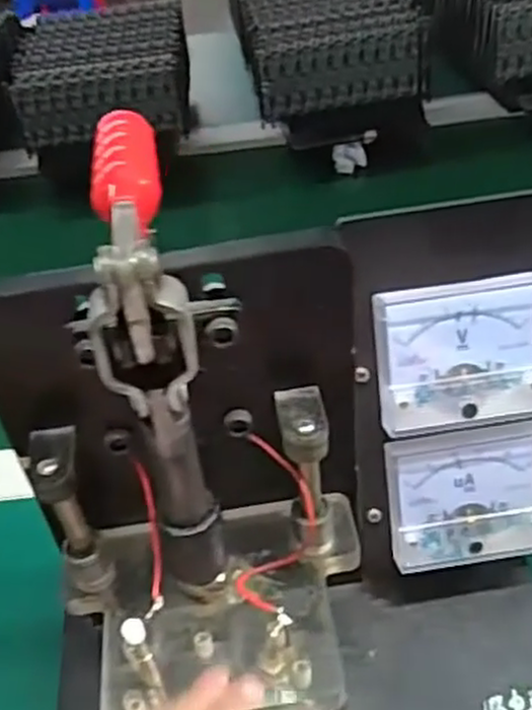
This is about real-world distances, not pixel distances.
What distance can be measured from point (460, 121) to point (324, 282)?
0.599 meters

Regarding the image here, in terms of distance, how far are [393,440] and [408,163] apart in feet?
1.712

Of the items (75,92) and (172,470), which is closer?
(172,470)

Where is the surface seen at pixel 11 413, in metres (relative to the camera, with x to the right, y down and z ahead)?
(-0.088, 0.020, 0.263)

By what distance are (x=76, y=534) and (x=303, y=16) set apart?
0.673 meters

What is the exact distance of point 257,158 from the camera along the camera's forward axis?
81.8 centimetres

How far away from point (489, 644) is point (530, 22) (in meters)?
0.645

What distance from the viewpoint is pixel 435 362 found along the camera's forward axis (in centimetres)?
30.4

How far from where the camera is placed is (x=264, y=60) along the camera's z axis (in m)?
0.737

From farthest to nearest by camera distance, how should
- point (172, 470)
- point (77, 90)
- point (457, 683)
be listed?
point (77, 90) → point (457, 683) → point (172, 470)

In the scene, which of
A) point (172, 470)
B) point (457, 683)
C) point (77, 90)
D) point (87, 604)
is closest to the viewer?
point (172, 470)

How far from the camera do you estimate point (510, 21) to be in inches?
29.89

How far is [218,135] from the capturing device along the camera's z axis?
2.600ft

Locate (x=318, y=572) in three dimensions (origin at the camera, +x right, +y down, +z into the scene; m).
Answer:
(0.019, 0.080, 0.284)

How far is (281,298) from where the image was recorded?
24.7cm

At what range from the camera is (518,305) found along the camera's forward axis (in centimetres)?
30.0

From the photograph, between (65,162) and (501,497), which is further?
(65,162)

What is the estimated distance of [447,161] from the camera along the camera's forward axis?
774mm

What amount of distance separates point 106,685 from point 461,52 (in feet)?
2.629

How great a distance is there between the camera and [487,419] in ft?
1.025

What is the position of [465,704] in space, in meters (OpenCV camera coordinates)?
(0.080, 0.140, 0.316)

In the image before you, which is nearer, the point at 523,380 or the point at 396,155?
the point at 523,380

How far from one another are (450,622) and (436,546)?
45mm
